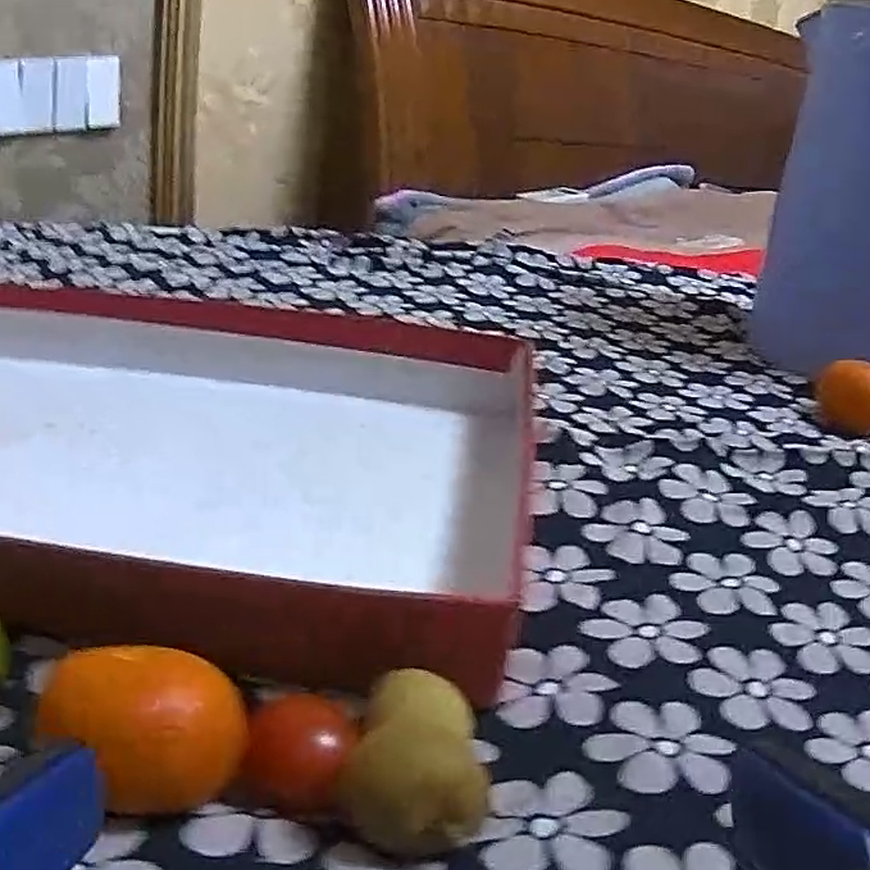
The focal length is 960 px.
1. If a push sent the red tomato near <299, 746> sliding away from the small orange near <859, 395>, which direction would it head from the camera's viewpoint, right or left?
Left
2. Would the NumPy slice img[:, :img.shape[1] // 2] include the small orange near <859, 395>?
No
3. If the robot was trying to centre the tray near <59, 588>, did its aim overshoot to the right?
Yes
